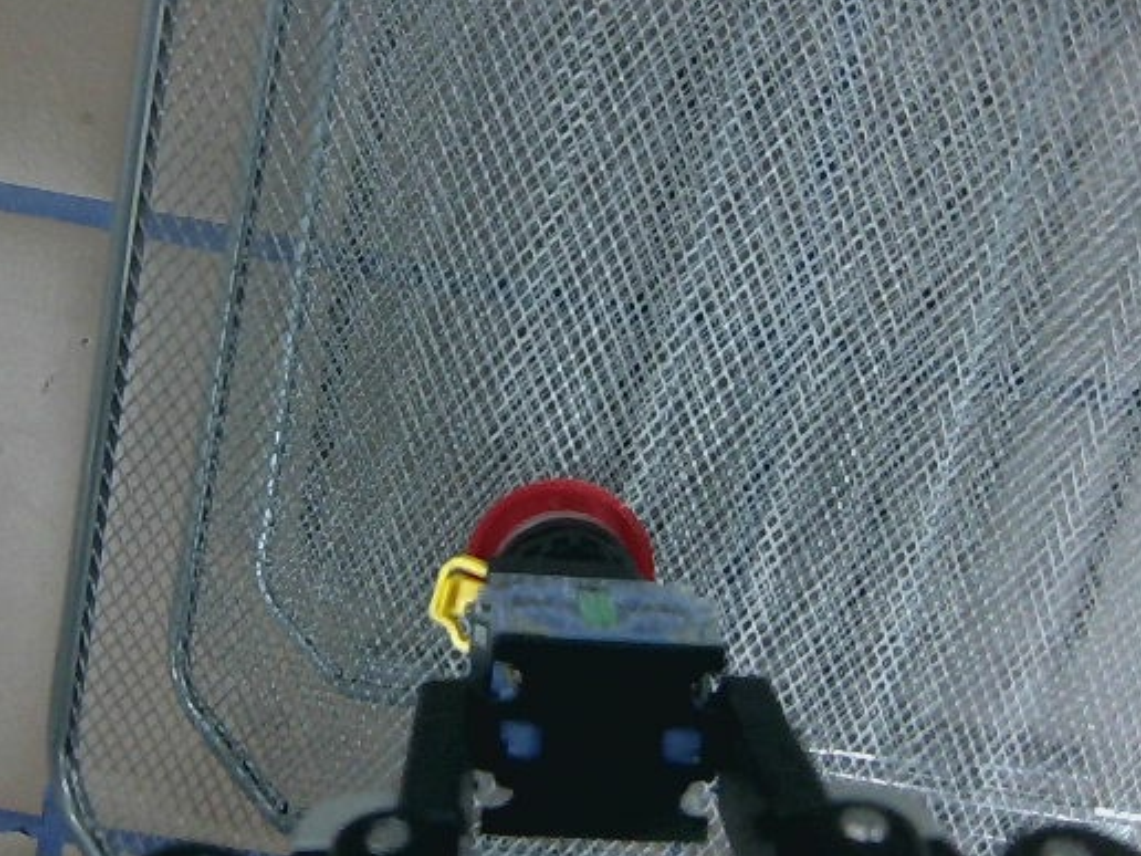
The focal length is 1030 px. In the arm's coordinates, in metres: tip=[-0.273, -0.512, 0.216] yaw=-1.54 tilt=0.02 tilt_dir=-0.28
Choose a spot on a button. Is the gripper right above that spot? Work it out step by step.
Button: at (562, 529)
Where the gripper would land: (593, 739)
Offset right in the image ≈ -0.002 m
Offset up in the image ≈ 0.024 m
Image right, in the arm's axes = (cos(yaw), sin(yaw)) = (cos(-1.54), sin(-1.54)) = (0.031, -1.000)
Image up, in the arm's axes = (-sin(yaw), cos(yaw)) = (1.000, 0.031)
Move = offset right × image right + offset up × image up = -0.002 × (0.031, -1.000) + 0.024 × (1.000, 0.031) = (0.024, 0.003) m
New position = tip + move = (-0.273, -0.512) + (0.024, 0.003) = (-0.249, -0.509) m
Length of the move = √(0.024² + 0.003²) = 0.024 m
Lined up (within 0.02 m)? 0.024 ≥ 0.02, so no
